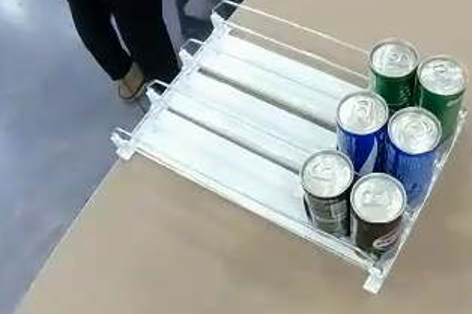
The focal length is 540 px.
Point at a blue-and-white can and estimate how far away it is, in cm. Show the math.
Pixel: (361, 111)
Edges: (337, 132), (384, 132)
Span in pixels = 384 − 337 = 47 px
True span ≈ 4.6 cm
Depth = focal length × true span / span in pixels = 540 × 4.6 / 47 = 52.9 cm
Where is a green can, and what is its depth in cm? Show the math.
Pixel: (394, 59)
Edges: (370, 77), (415, 77)
Span in pixels = 415 − 370 = 45 px
True span ≈ 4.7 cm
Depth = focal length × true span / span in pixels = 540 × 4.7 / 45 = 56.4 cm
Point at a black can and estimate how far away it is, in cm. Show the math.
Pixel: (378, 200)
Edges: (352, 214), (403, 214)
Span in pixels = 403 − 352 = 51 px
True span ≈ 4.7 cm
Depth = focal length × true span / span in pixels = 540 × 4.7 / 51 = 49.8 cm
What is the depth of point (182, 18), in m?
1.877
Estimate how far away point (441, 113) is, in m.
0.554
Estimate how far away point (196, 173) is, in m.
0.659
